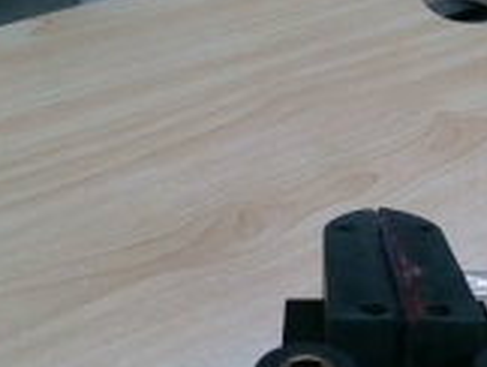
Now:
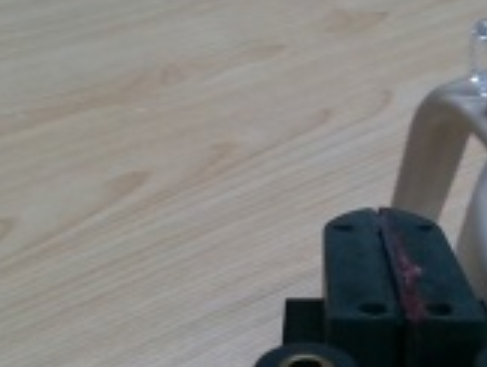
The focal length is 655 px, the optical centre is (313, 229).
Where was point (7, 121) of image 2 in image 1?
[69, 290]
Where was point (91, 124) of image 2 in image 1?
[158, 300]
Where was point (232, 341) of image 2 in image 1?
out of view
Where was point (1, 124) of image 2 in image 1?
[63, 295]
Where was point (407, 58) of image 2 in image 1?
out of view
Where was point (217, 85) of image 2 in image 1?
[300, 241]
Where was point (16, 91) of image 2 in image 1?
[80, 242]
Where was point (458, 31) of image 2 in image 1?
out of view
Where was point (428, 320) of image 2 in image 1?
on the gripper
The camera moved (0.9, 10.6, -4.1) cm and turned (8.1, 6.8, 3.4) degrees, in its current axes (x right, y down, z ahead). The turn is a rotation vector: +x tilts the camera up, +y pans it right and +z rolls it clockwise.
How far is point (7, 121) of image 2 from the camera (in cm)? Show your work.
Match in image 1: (69, 290)
Lens distortion: small
Without the rotation = (69, 290) rotated by (-8.1, -6.8, -3.4) degrees = (-25, 410)
Disparity in y = 410 - 121 = 289 px
Pixels from centre = 410 - 229 = 181 px
Depth = (focal length * move down - pixels from centre * move ahead) / disparity = (655 * 10.6 - 181 * (-4.1)) / 289 = (6943 - (-742.1)) / 289 = 7685.1 / 289 = 26.6 cm
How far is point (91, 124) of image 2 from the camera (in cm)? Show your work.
Match in image 1: (158, 300)
Lens distortion: small
Without the rotation = (158, 300) rotated by (-8.1, -6.8, -3.4) degrees = (75, 412)
Disparity in y = 412 - 124 = 288 px
Pixels from centre = 412 - 229 = 183 px
Depth = (focal length * move down - pixels from centre * move ahead) / disparity = (655 * 10.6 - 183 * (-4.1)) / 288 = (6943 - (-750.3)) / 288 = 7693.3 / 288 = 26.7 cm
